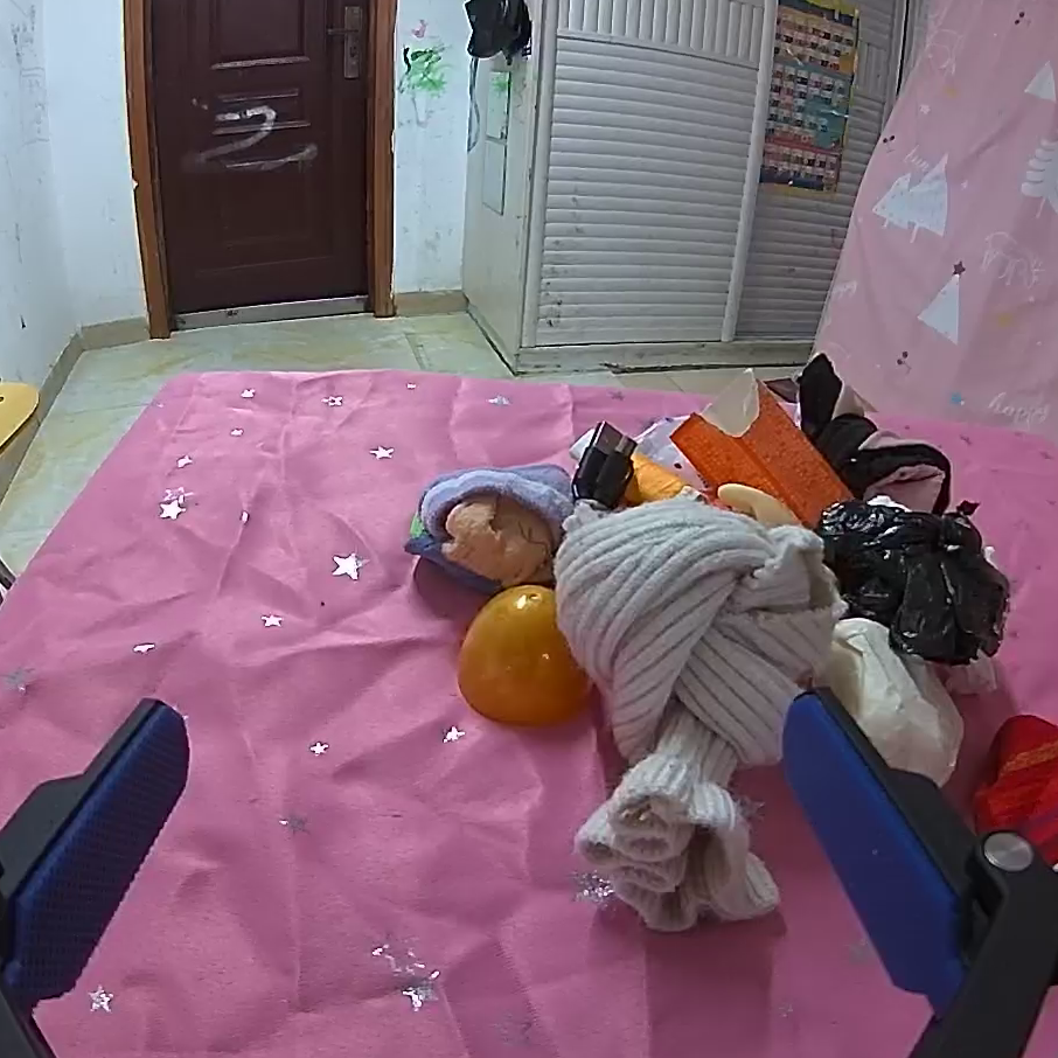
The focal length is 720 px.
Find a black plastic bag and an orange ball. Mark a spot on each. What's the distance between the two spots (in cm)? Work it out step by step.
Black plastic bag: pixel (913, 572), depth ≈ 19.1 cm
Orange ball: pixel (517, 673), depth ≈ 19.9 cm
Offset across the image ≈ 12.5 cm
Depth offset = 19.9 - 19.1 = 0.8 cm
Straight-line distance = sqrt(offset across the image^2 + depth offset^2) = sqrt(12.5^2 + 0.8^2) = 12.5 cm
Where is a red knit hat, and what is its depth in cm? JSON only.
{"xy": [1056, 788], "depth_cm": 15.2}
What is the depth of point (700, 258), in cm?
210.9
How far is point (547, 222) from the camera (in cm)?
193.2
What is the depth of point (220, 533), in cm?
27.1
